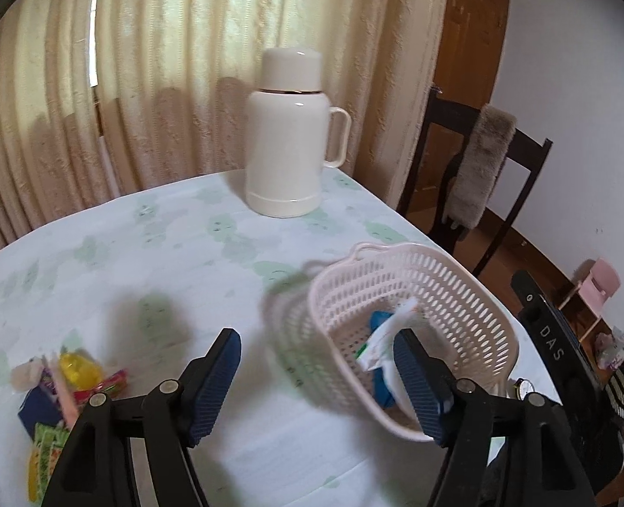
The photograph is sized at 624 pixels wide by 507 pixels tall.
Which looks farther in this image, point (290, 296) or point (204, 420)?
point (290, 296)

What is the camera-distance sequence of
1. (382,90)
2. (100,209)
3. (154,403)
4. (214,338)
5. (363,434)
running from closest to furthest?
(154,403), (363,434), (214,338), (100,209), (382,90)

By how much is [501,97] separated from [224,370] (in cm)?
238.1

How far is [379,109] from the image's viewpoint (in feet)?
3.400

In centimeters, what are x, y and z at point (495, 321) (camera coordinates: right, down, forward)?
(17.4, 6.3, 20.4)

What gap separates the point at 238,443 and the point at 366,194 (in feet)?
1.452

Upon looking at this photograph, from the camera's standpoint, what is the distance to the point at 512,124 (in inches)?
20.45

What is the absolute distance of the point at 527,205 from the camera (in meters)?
1.544

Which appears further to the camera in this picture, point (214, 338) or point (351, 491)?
point (214, 338)

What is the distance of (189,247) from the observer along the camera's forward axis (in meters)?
0.331

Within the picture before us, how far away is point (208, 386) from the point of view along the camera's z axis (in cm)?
7.4

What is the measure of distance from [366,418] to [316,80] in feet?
1.265

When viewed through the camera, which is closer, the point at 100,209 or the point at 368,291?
the point at 368,291

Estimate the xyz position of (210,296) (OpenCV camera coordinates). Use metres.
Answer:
(-0.112, 0.047, 0.276)

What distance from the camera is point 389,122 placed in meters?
1.036

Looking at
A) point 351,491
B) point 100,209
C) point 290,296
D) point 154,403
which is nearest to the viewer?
point 154,403

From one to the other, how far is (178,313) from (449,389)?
0.264m

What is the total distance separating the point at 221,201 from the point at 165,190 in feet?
0.346

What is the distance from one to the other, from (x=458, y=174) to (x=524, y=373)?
593mm

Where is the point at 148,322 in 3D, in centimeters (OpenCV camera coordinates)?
(-17.6, 7.2, 24.0)

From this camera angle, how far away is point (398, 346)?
10.1 cm

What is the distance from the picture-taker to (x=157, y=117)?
673 mm

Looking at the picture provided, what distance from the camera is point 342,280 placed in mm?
234
